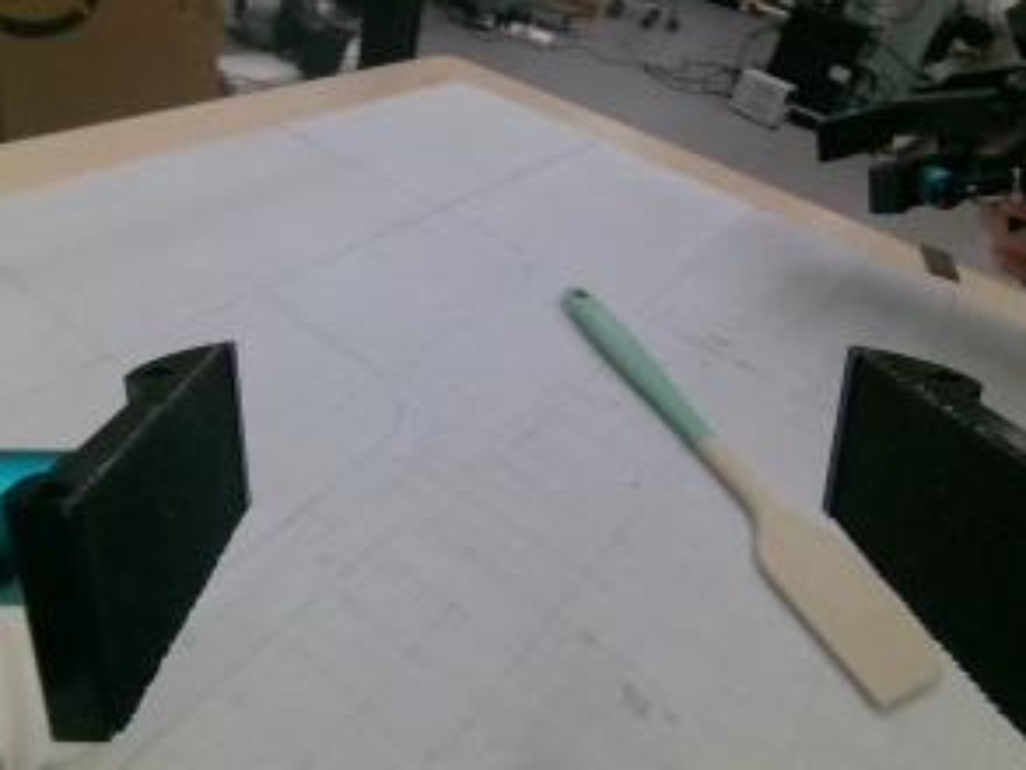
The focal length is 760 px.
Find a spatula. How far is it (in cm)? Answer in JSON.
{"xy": [863, 621], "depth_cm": 24.6}
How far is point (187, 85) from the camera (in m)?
1.748
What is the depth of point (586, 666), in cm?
21.6
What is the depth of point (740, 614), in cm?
24.2
